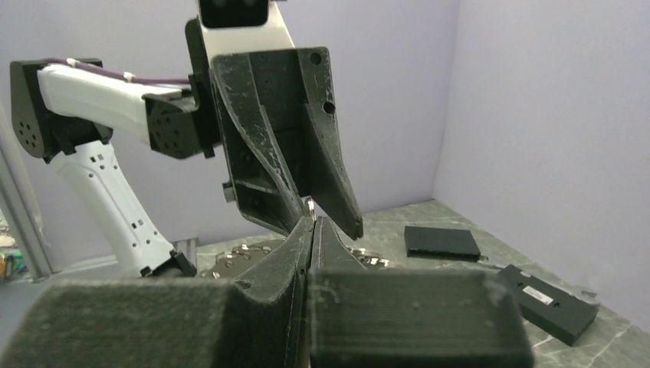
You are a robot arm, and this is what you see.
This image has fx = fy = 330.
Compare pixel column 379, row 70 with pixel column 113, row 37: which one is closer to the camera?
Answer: Pixel column 113, row 37.
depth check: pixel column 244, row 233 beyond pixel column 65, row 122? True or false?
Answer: True.
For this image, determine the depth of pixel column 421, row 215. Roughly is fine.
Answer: Approx. 94 cm.
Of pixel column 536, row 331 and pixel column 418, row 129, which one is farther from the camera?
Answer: Pixel column 418, row 129.
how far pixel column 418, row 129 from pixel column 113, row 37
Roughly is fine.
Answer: Approx. 75 cm.
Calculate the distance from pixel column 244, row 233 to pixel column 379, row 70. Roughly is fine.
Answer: Approx. 53 cm.
